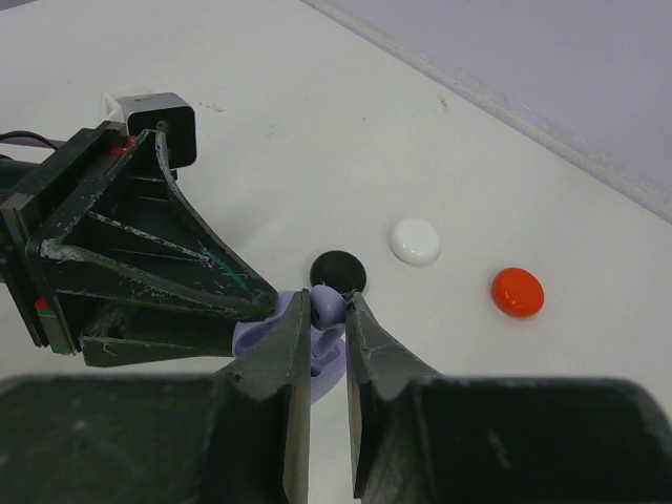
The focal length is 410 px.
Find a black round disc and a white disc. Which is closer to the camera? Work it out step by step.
Black round disc: at (337, 270), depth ≈ 34.9 cm
White disc: at (414, 236), depth ≈ 38.8 cm
Comparison: 34.9 < 38.8
Answer: black round disc
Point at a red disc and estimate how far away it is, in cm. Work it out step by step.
Pixel: (517, 289)
Edge pixels: (491, 292), (543, 292)
Apparent size = 543 − 491 = 52 px
Actual size ≈ 4.9 cm
Distance from the camera = focal length × actual size ÷ apparent size = 410 × 4.9 ÷ 52 = 38.6 cm
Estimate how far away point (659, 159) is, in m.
0.47
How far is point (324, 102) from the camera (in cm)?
49.1
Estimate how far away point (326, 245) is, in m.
0.38
